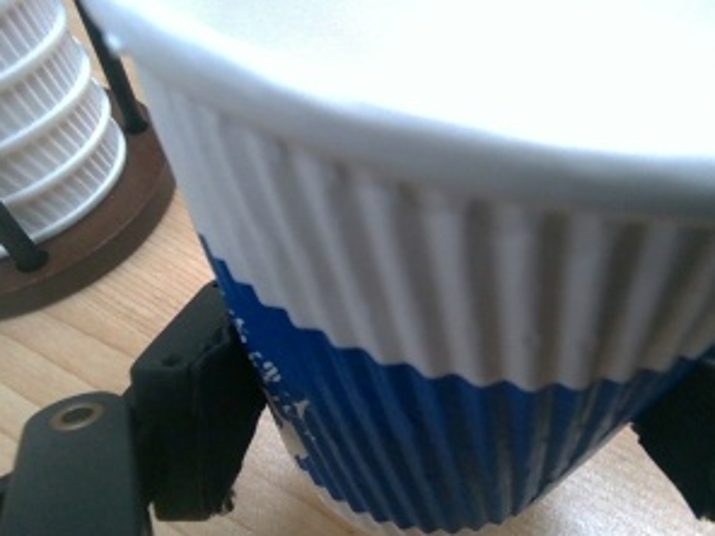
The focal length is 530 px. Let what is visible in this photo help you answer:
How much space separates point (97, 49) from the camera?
0.166 metres

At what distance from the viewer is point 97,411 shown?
0.063 meters

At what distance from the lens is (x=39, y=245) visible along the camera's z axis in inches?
6.23

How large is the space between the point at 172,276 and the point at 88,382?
0.128ft

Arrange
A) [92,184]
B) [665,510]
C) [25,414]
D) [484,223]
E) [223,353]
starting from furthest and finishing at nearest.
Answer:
[92,184], [25,414], [665,510], [223,353], [484,223]

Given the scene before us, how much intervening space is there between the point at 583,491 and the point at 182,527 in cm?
9.5

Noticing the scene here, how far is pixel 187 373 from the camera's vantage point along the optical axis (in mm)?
66

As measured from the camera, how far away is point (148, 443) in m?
0.065

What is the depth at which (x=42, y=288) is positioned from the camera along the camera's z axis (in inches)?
6.14

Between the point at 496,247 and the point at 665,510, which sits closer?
the point at 496,247

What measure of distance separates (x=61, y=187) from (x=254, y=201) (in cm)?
13.8

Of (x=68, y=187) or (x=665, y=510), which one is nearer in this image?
(x=665, y=510)

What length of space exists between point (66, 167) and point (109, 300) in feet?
0.132

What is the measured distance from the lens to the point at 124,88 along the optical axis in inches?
7.10

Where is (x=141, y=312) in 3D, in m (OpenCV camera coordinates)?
(-0.064, 0.013, 0.160)

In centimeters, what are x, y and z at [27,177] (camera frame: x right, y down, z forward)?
(-8.8, -2.4, 14.6)

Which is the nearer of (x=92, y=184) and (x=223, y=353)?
(x=223, y=353)

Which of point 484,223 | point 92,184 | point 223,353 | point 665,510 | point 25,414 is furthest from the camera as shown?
point 92,184

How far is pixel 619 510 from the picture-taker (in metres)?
0.120

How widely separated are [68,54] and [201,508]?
13.3cm

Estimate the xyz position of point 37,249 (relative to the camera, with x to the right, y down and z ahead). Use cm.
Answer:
(-9.0, -0.5, 15.3)

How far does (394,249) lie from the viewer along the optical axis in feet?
0.129
